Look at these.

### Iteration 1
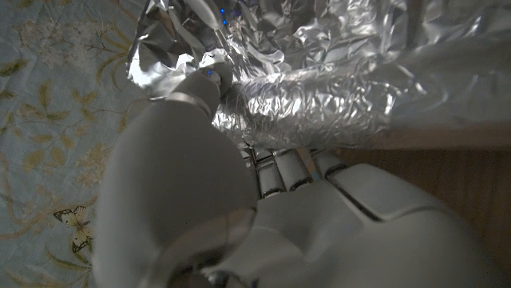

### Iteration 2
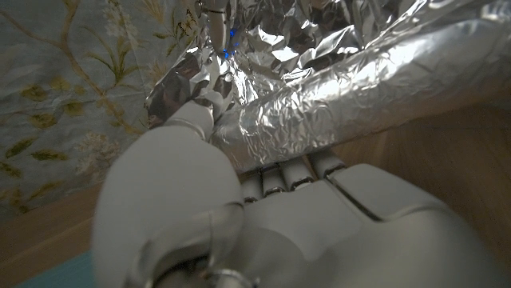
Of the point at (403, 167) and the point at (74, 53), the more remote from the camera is the point at (74, 53).

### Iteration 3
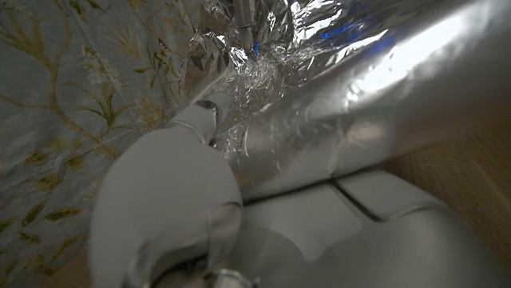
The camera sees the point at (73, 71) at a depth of 38.7 cm.
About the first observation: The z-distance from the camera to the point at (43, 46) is 35.0 cm.
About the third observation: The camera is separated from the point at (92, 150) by 39.7 cm.
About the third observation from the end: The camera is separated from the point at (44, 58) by 34.9 cm.
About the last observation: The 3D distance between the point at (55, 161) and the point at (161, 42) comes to 46.1 cm.
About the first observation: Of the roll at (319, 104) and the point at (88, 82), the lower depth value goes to the roll at (319, 104).
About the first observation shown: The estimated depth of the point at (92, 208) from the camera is 36.5 cm.
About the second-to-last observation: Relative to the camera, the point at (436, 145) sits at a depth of 31.5 cm.
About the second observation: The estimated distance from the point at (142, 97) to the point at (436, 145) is 64.8 cm.
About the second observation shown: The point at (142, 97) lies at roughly 47.1 cm from the camera.
